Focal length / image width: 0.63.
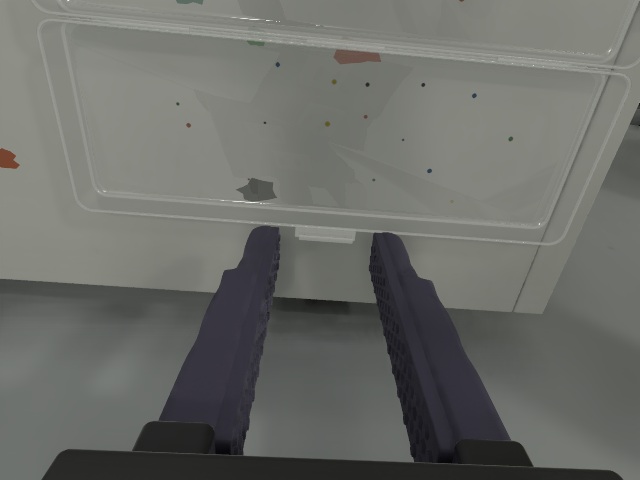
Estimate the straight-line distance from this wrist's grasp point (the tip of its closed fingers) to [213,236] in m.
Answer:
0.07

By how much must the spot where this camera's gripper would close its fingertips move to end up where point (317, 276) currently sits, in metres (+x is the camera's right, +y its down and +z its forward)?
(-0.004, 0.016, 0.054)

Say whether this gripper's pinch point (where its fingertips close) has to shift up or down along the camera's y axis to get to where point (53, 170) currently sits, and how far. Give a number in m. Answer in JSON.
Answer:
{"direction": "up", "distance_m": 0.035}

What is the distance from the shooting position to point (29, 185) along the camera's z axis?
0.638 ft

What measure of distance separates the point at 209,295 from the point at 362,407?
0.428ft

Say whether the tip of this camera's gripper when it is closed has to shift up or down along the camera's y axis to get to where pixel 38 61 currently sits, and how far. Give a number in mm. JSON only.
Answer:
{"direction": "up", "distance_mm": 76}

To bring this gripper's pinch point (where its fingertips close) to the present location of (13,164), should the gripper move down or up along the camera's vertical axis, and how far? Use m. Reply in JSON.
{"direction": "up", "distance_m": 0.038}

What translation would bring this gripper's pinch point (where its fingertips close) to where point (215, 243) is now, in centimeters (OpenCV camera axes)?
(-5.6, -0.2, 4.3)

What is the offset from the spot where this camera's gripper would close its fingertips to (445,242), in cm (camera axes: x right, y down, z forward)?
(6.2, -0.2, 4.3)

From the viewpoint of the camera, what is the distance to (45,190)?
19.6 centimetres

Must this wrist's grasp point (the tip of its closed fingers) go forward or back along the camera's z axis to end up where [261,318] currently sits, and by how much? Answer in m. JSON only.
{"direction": "back", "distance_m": 0.054}

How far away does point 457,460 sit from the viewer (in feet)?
0.24

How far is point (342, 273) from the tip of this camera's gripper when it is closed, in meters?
0.06

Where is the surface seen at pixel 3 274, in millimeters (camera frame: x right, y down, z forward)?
(-169, 18, 220)

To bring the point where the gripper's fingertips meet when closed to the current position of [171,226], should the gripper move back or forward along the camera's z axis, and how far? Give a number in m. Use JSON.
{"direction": "forward", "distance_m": 0.038}

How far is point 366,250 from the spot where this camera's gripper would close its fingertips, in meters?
0.05

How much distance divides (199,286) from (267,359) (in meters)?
0.06

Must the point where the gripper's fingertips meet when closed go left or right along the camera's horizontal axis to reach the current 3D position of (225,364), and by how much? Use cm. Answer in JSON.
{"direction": "left", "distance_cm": 2.3}

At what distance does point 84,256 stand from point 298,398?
0.441ft

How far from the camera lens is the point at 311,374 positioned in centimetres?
23.4
